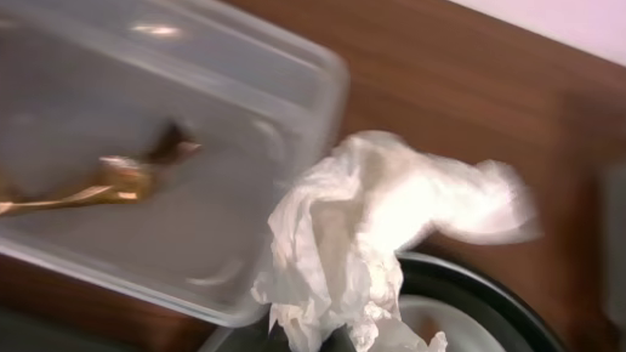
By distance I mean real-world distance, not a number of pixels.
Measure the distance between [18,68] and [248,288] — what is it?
0.869ft

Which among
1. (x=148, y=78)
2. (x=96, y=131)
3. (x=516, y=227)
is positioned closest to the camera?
(x=96, y=131)

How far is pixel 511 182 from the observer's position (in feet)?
1.325

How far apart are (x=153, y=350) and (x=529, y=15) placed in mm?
521

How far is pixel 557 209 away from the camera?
40.6 centimetres

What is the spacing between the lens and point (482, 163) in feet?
1.325

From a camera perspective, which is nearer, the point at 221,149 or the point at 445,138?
the point at 221,149

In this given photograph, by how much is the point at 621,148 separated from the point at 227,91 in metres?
0.449

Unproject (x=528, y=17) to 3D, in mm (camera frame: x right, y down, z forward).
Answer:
(255, -187, 469)

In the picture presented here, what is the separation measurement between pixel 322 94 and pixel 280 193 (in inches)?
4.44

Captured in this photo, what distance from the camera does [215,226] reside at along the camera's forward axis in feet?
1.049

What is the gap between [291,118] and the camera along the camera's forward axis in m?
0.369

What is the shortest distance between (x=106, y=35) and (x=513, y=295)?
42.2 centimetres

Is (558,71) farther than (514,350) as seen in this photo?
Yes

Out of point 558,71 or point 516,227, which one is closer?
point 516,227

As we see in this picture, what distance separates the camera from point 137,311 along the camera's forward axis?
28.9 cm

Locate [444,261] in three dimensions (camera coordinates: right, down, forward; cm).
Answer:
(11.4, 7.4, 33.8)

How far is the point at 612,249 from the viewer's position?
0.367 m

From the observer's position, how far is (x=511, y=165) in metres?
0.411

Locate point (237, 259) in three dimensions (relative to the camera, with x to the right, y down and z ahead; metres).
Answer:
(-0.061, 0.066, 0.313)

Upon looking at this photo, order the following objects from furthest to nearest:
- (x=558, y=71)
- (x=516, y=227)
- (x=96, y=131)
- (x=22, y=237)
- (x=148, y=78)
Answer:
(x=558, y=71)
(x=516, y=227)
(x=148, y=78)
(x=96, y=131)
(x=22, y=237)

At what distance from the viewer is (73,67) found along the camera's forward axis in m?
0.340

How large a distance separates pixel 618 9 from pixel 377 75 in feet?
0.927
